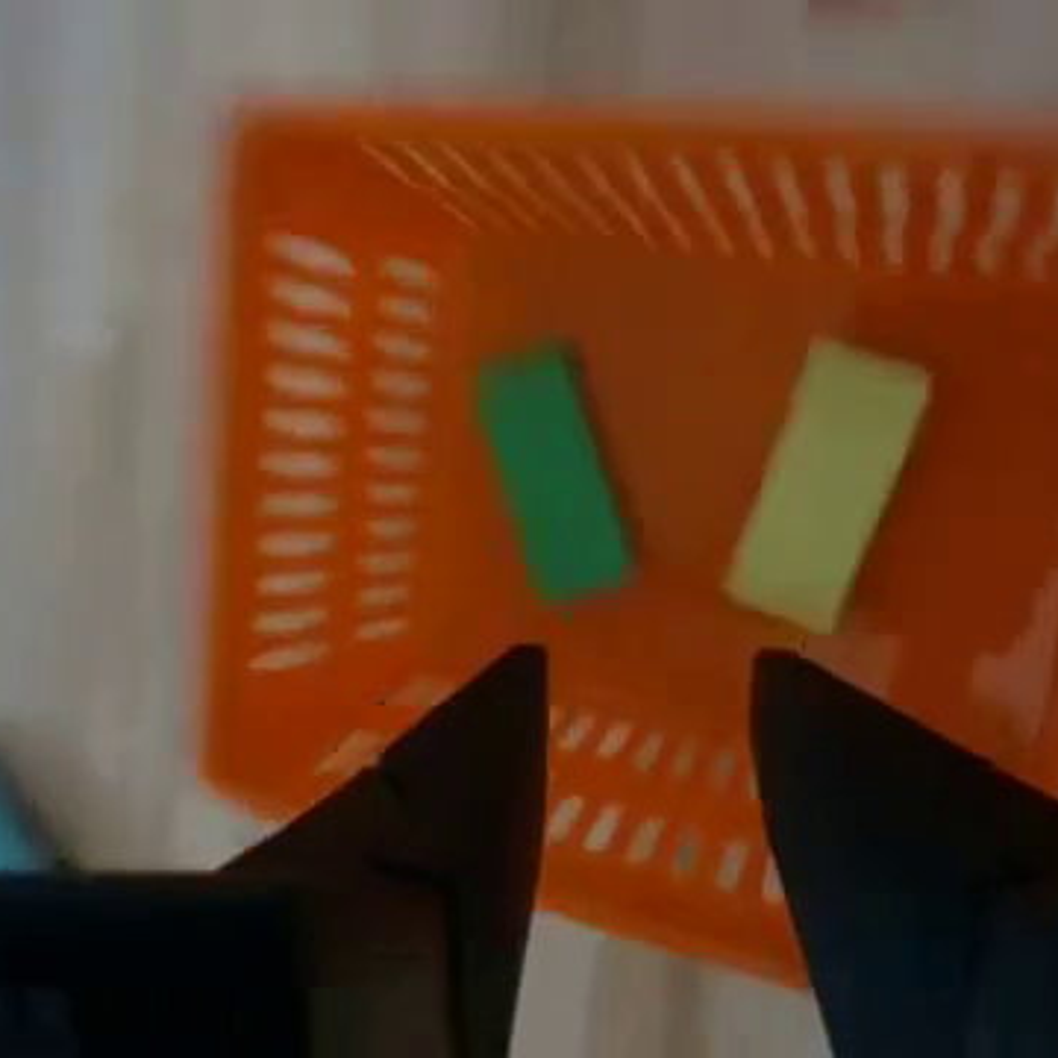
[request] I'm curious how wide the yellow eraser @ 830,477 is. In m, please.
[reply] Around 0.022 m across.
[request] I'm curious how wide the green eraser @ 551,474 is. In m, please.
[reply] Around 0.021 m across.
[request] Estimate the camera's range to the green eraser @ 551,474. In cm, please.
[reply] Roughly 17.9 cm.
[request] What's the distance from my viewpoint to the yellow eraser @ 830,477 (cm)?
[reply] Somewhere near 16.6 cm.
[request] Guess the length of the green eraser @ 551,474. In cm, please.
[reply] 4.7 cm, roughly.
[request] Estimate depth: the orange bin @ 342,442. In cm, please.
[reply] Close to 17.3 cm.
